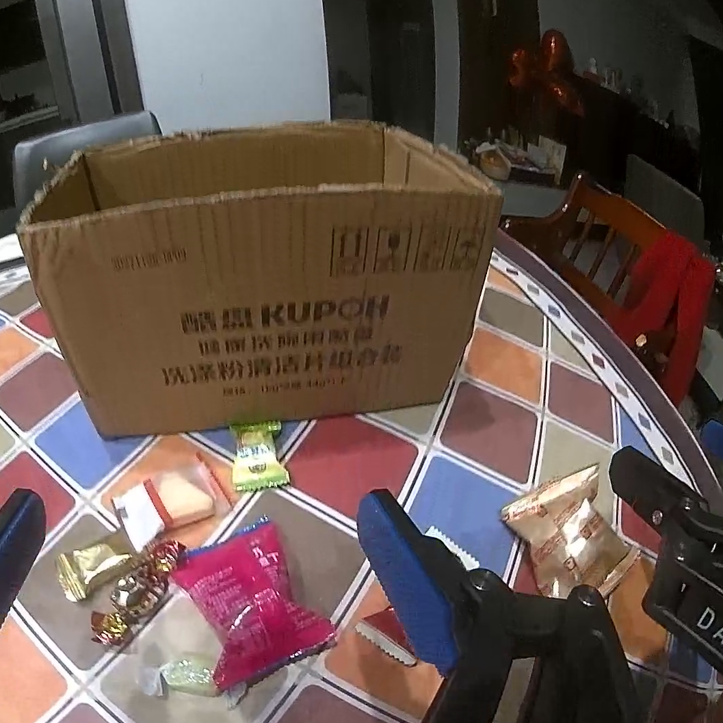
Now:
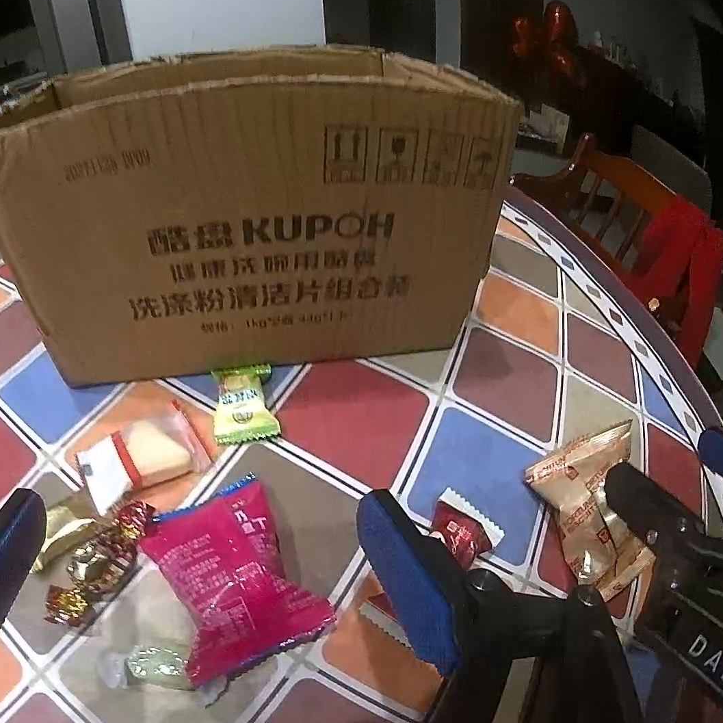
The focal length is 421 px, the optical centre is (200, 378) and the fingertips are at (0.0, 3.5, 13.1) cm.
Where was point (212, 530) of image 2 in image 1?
[234, 563]
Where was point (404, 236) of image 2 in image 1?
[397, 314]
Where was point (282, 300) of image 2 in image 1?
[292, 369]
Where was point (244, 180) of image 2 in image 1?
[263, 274]
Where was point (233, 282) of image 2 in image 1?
[251, 356]
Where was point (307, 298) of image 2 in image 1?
[313, 367]
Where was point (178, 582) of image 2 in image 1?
[207, 606]
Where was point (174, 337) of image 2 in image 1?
[198, 398]
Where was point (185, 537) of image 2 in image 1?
[212, 570]
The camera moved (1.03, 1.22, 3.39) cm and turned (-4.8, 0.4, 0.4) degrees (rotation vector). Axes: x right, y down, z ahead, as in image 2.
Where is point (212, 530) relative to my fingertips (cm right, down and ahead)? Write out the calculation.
Match in image 1: (234, 563)
Lens distortion: too large to triangulate
Estimated depth ≈ 15.2 cm
Right of the camera ≈ 0.5 cm
Down from the camera ≈ 5.8 cm
From the fingertips = (right, down, depth) - fingertips = (0.5, 5.8, 15.2) - (0.0, 3.5, 13.1) = (0.5, 2.3, 2.1) cm
Between the fingers? no
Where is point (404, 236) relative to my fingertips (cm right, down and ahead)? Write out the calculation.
Match in image 1: (397, 314)
Lens distortion: too large to triangulate
Estimated depth ≈ 16.0 cm
Right of the camera ≈ 8.8 cm
Down from the camera ≈ -6.2 cm
From the fingertips = (right, down, depth) - fingertips = (8.8, -6.2, 16.0) - (0.0, 3.5, 13.1) = (8.8, -9.7, 2.9) cm
Between the fingers? no
